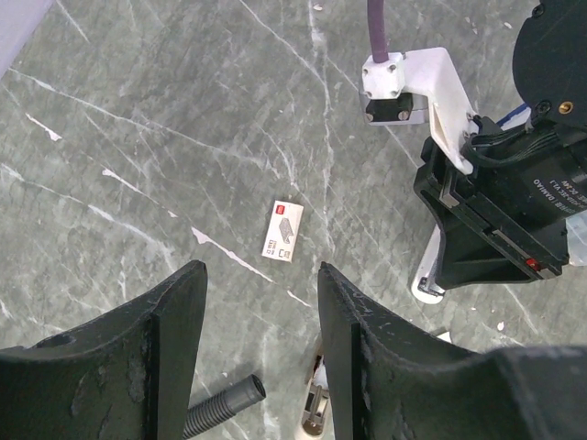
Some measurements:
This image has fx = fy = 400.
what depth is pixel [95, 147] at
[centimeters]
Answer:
Depth: 40.6 centimeters.
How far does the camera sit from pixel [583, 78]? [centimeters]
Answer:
13.8 centimeters or so.
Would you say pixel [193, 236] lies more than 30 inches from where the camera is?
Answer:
Nope
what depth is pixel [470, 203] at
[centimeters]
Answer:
Roughly 22.1 centimeters from the viewpoint.
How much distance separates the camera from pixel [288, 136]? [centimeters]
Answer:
Pixel [288, 136] sits about 39.8 centimeters away.
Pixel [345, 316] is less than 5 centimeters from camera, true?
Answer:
Nope
